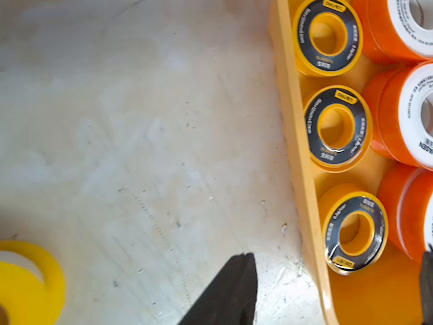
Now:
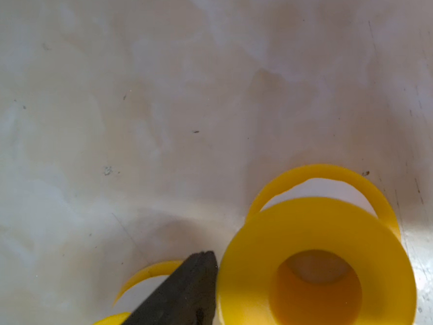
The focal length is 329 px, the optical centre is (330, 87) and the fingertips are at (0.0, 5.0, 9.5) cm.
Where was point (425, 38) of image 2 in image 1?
[27, 135]
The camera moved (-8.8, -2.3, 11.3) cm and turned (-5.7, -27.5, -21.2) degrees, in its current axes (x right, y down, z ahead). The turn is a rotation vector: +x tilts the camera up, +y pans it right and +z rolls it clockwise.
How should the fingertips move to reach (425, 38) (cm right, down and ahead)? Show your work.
Match in image 1: (27, 135)
Lens distortion: small
Corrected for the turn = (27, 135) rotated by (5.7, 27.5, 21.2) degrees = (245, 33)
Disparity in x = 245 - 425 = -180 px
Pixels from centre = 245 - 330 = -85 px
Depth = (focal length * move right - pixels from centre * move ahead) / disparity = (329 * (-8.8) - (-85) * 11.3) / (-180) = (-2895.2 - (-960.5)) / (-180) = -1934.7 / (-180) = 10.7 cm
Right of the camera = (x - centre x) * depth / focal length = (425 - 330) * 10.7 / 329 = 3.1 cm
Down from the camera = (y - centre y) * depth / focal length = (38 - 87) * 10.7 / 329 = -1.6 cm
From the fingertips = (right, down, depth) - fingertips = (3.1, -1.6, 10.7) - (0.0, 5.0, 9.5) = (3.1, -6.6, 1.2) cm
Would closing now pinch that exact spot? no
